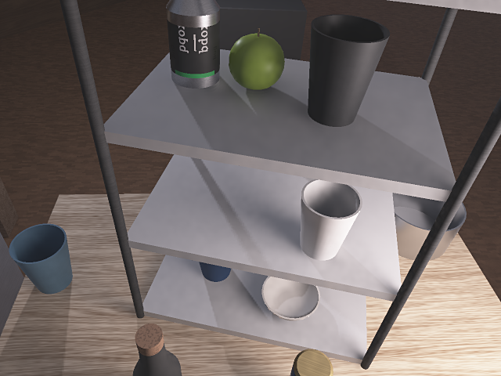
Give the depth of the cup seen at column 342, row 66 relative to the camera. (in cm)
42.9 cm.

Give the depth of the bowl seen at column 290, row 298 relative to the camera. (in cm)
73.4 cm.

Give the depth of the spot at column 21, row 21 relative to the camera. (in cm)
340.0 cm.

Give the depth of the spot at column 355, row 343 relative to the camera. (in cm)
68.0 cm.

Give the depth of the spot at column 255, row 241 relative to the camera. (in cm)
59.1 cm.

